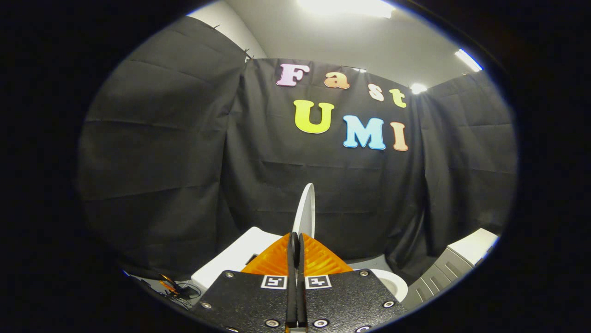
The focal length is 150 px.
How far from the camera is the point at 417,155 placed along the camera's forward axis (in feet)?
3.59

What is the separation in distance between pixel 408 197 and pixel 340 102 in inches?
44.13

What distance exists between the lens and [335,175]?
1.06 m

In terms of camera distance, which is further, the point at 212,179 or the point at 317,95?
the point at 317,95

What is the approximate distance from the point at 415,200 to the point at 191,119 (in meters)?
1.83

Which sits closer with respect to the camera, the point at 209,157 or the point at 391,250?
the point at 209,157

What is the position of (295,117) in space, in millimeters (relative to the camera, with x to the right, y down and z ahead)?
(-40, -464, 1043)

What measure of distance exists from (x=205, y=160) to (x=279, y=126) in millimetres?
565

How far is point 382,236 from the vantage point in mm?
1110

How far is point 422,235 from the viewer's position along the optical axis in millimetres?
885

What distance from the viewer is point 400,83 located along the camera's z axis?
4.386 ft

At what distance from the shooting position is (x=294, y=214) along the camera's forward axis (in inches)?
40.31

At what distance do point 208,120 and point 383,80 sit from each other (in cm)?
168.7

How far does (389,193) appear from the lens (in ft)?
3.62

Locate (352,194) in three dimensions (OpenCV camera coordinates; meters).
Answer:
(0.377, 0.190, 1.071)

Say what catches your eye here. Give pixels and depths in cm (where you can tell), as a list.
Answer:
- wall (184, 152): 62.7 cm
- toilet lid (305, 210)
- cabinet (455, 263)

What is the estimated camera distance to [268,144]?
39.79 inches
